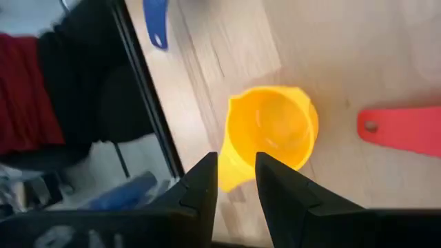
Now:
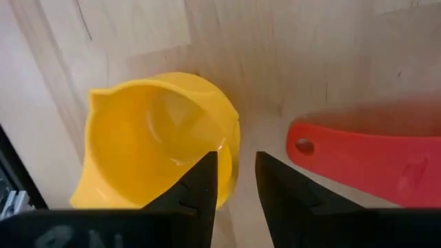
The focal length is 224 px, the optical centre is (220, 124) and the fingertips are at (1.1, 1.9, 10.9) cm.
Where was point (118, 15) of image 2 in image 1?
[239, 60]
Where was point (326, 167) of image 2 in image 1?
[389, 139]
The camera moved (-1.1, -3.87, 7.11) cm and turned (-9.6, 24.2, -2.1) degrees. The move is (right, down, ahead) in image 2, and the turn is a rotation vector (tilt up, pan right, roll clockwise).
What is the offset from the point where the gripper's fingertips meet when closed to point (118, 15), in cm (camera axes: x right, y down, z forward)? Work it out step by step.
Same point in image 1: (239, 60)
Lens distortion: small
Corrected for the turn = (239, 60) rotated by (9.6, -24.2, 2.1) degrees = (143, 10)
Disparity in x = 143 − 118 = 25 px
Pixels from centre = 143 − 220 = -77 px
Depth = (focal length × move right − pixels from centre × move ahead) ÷ disparity = (224 × (-1.1) − (-77) × 7.11) ÷ 25 = (-246.4 − (-547.47)) ÷ 25 = 301.07 ÷ 25 = 12.0 cm
Right of the camera = (x − centre x) × depth ÷ focal length = (118 − 220) × 12.0 ÷ 224 = -5.5 cm
Down from the camera = (y − centre y) × depth ÷ focal length = (15 − 124) × 12.0 ÷ 224 = -5.8 cm
From the fingertips = (right, down, depth) − fingertips = (-5.5, -5.8, 12.0) − (1.1, 1.9, 10.9) = (-6.6, -7.7, 1.1) cm
Between the fingers? no
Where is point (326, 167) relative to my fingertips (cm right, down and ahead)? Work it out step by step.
Same point in image 1: (389, 139)
Lens distortion: small
Corrected for the turn = (389, 139) rotated by (9.6, -24.2, 2.1) degrees = (271, 105)
Disparity in y = 105 − 167 = -62 px
Pixels from centre = 105 − 124 = -19 px
Depth = (focal length × move down − pixels from centre × move ahead) ÷ disparity = (224 × (-3.87) − (-19) × 7.11) ÷ (-62) = (-866.88 − (-135.09)) ÷ (-62) = -731.79 ÷ (-62) = 11.8 cm
Right of the camera = (x − centre x) × depth ÷ focal length = (326 − 220) × 11.8 ÷ 224 = 5.6 cm
Down from the camera = (y − centre y) × depth ÷ focal length = (167 − 124) × 11.8 ÷ 224 = 2.3 cm
From the fingertips = (right, down, depth) − fingertips = (5.6, 2.3, 11.8) − (1.1, 1.9, 10.9) = (4.5, 0.4, 0.9) cm
Between the fingers? maybe
